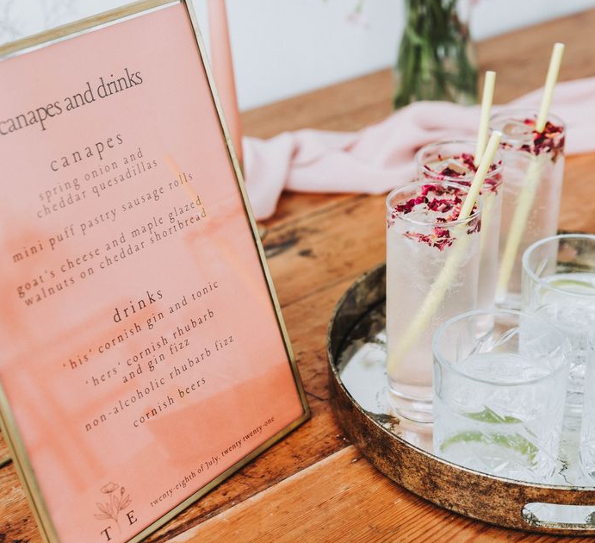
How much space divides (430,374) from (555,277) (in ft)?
0.59

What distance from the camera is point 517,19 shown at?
5.86 ft

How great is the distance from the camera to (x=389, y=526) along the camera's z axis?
59cm

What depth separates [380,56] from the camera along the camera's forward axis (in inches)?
63.2

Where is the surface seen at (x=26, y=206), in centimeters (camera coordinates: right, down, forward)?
(-18, -4, 51)

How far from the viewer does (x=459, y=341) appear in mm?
630

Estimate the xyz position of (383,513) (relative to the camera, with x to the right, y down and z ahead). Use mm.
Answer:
(67, 187, 597)

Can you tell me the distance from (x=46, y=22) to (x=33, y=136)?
60 centimetres

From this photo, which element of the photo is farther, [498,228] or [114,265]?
[498,228]

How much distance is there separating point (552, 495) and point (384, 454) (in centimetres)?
13

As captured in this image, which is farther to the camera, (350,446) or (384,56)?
(384,56)

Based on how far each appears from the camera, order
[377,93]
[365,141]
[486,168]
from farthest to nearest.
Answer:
[377,93]
[365,141]
[486,168]

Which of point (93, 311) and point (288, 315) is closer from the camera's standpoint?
point (93, 311)

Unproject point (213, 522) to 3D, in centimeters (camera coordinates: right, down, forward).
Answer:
(-7, 19, 60)

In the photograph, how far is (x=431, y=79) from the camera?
4.21 ft

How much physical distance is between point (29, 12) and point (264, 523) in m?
0.78

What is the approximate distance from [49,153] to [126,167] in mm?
59

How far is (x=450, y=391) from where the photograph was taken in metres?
0.57

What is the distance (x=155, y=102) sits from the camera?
22.8 inches

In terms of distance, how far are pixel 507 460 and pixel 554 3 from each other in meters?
1.55

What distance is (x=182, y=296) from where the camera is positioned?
0.60 m

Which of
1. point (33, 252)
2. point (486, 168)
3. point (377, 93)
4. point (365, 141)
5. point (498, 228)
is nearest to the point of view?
point (33, 252)

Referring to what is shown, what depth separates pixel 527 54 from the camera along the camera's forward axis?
1.59 m
